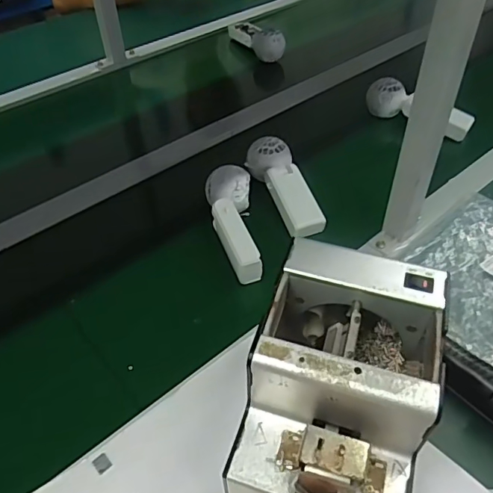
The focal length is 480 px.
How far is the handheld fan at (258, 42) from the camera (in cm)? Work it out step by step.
Opposite edges: (228, 33), (285, 48)
Actual span ≈ 12.4 cm
Span in pixels = √((285 − 228)² + (48 − 33)²) = 59 px
Depth = focal length × actual span ÷ span in pixels = 480 × 12.4 ÷ 59 = 100.9 cm
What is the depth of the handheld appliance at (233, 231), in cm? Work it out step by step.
Opposite edges: (226, 164), (242, 285)
Actual span ≈ 14.9 cm
Span in pixels = √((242 − 226)² + (285 − 164)²) = 122 px
Depth = focal length × actual span ÷ span in pixels = 480 × 14.9 ÷ 122 = 58.6 cm
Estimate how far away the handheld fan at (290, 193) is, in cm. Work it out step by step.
Opposite edges: (256, 139), (317, 233)
Actual span ≈ 15.0 cm
Span in pixels = √((317 − 256)² + (233 − 139)²) = 112 px
Depth = focal length × actual span ÷ span in pixels = 480 × 15.0 ÷ 112 = 64.3 cm
